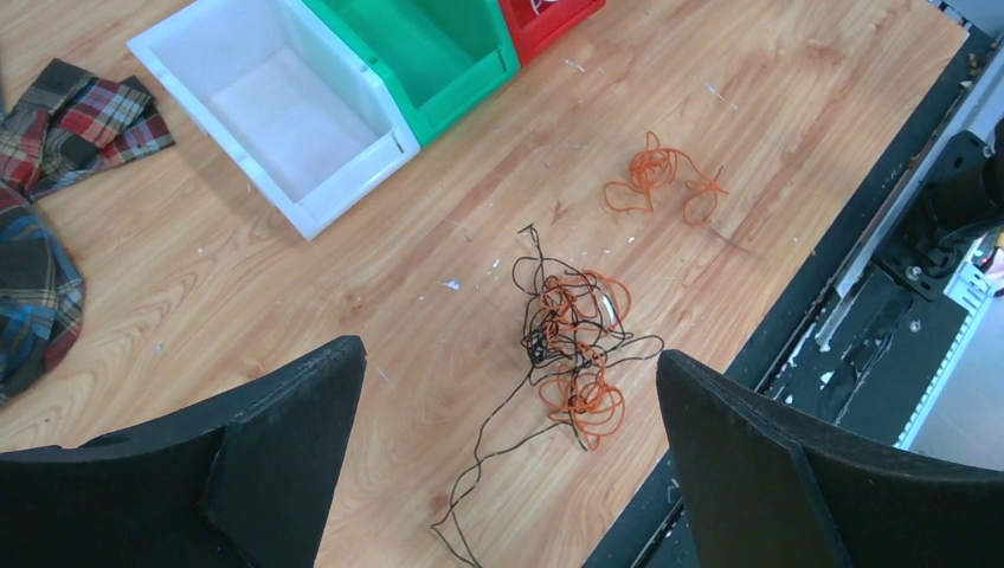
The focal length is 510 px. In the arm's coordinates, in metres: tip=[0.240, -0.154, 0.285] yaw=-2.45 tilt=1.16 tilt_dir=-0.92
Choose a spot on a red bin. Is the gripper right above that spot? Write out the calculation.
Red bin: pixel (534, 28)
Going straight down, the gripper lands at: (477, 407)
Offset right in the picture ≈ 0.035 m
Offset up in the picture ≈ 0.326 m
Picture right, in the arm's axes = (cos(yaw), sin(yaw)) = (cos(-2.45), sin(-2.45)) = (-0.770, -0.638)
Picture up, in the arm's axes = (-sin(yaw), cos(yaw)) = (0.638, -0.770)
Move = offset right × picture right + offset up × picture up = 0.035 × (-0.770, -0.638) + 0.326 × (0.638, -0.770) = (0.181, -0.273) m
New position = tip + move = (0.240, -0.154) + (0.181, -0.273) = (0.421, -0.427) m
Distance to move = √(0.181² + (-0.273)²) = 0.328 m
Lined up (within 0.02 m)? 0.328 ≥ 0.02, so no
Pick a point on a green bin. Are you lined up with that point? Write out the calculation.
Green bin: pixel (433, 44)
Going straight down, the gripper lands at: (477, 407)
Offset right in the picture ≈ -0.056 m
Offset up in the picture ≈ 0.333 m
Picture right, in the arm's axes = (cos(yaw), sin(yaw)) = (cos(-2.45), sin(-2.45)) = (-0.770, -0.638)
Picture up, in the arm's axes = (-sin(yaw), cos(yaw)) = (0.638, -0.770)
Move = offset right × picture right + offset up × picture up = -0.056 × (-0.770, -0.638) + 0.333 × (0.638, -0.770) = (0.256, -0.221) m
New position = tip + move = (0.240, -0.154) + (0.256, -0.221) = (0.496, -0.375) m
Distance to move = √(0.256² + (-0.221)²) = 0.338 m
Lined up (within 0.02 m)? 0.338 ≥ 0.02, so no
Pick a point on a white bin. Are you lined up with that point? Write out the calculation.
White bin: pixel (274, 85)
Going straight down, the gripper lands at: (477, 407)
Offset right in the picture ≈ -0.194 m
Offset up in the picture ≈ 0.274 m
Picture right, in the arm's axes = (cos(yaw), sin(yaw)) = (cos(-2.45), sin(-2.45)) = (-0.770, -0.638)
Picture up, in the arm's axes = (-sin(yaw), cos(yaw)) = (0.638, -0.770)
Move = offset right × picture right + offset up × picture up = -0.194 × (-0.770, -0.638) + 0.274 × (0.638, -0.770) = (0.324, -0.087) m
New position = tip + move = (0.240, -0.154) + (0.324, -0.087) = (0.564, -0.241) m
Distance to move = √(0.324² + (-0.087)²) = 0.335 m
Lined up (within 0.02 m)? 0.335 ≥ 0.02, so no
